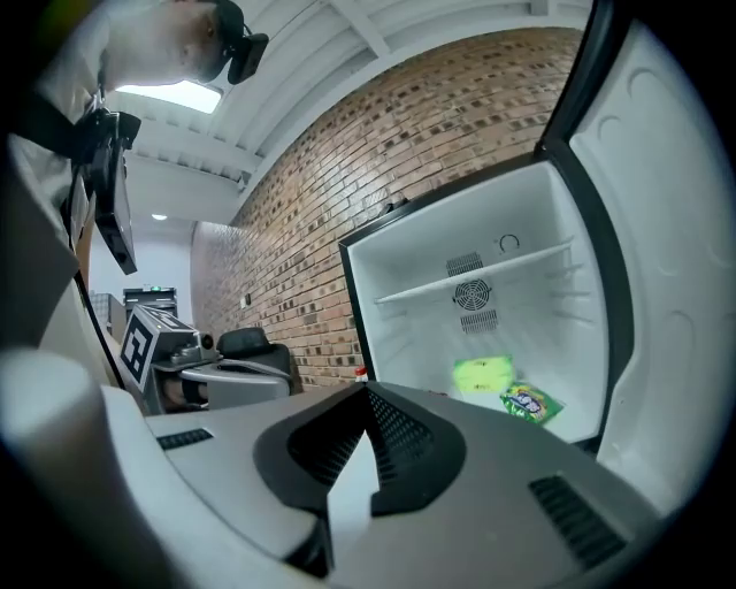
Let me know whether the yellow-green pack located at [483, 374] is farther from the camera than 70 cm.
no

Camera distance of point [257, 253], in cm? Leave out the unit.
128.4

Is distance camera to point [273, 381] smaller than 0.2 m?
yes

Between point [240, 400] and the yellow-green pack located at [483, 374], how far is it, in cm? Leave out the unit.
40.8

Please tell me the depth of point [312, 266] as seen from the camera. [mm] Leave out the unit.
903

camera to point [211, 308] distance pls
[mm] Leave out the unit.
2431

